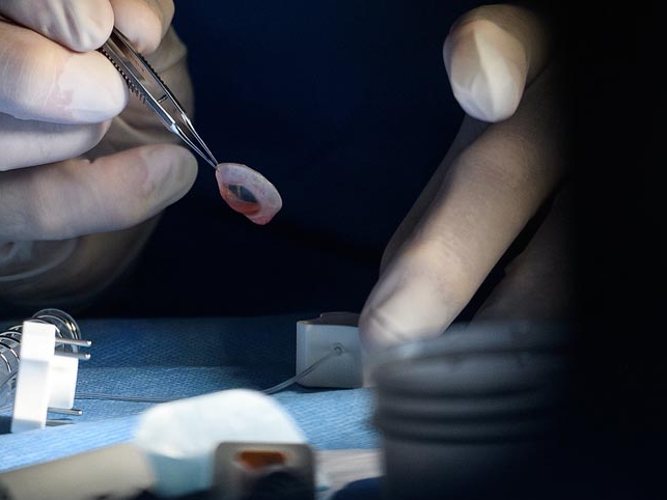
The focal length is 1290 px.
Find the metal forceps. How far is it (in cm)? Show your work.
Location: (154, 92)
Edges: (109, 38), (216, 168)
Span in pixels = √((216 - 109)² + (168 - 38)²) = 168 px
Physical span ≈ 4.6 cm
Distance from the camera = focal length · physical span / span in pixels = 1290 · 4.6 / 168 = 35.3 cm
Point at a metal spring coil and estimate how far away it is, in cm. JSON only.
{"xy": [15, 335], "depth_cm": 37.4}
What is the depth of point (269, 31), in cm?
44.1
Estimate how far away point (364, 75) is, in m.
0.44
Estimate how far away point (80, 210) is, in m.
0.39
